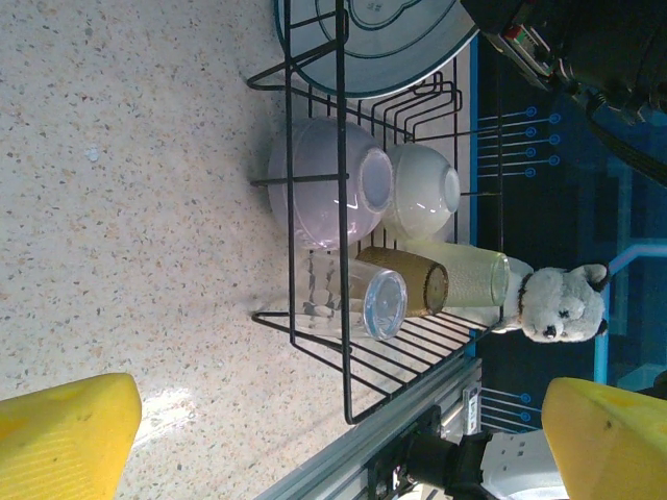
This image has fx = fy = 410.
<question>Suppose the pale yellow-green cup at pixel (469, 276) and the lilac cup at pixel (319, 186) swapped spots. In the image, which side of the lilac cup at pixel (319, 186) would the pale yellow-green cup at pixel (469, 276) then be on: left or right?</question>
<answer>left</answer>
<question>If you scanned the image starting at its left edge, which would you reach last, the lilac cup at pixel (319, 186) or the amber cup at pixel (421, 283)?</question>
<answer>the amber cup</answer>
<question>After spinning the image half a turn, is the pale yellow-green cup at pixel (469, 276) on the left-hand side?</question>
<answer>yes</answer>
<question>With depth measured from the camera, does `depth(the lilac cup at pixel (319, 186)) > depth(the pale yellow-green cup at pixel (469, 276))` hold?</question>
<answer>no</answer>
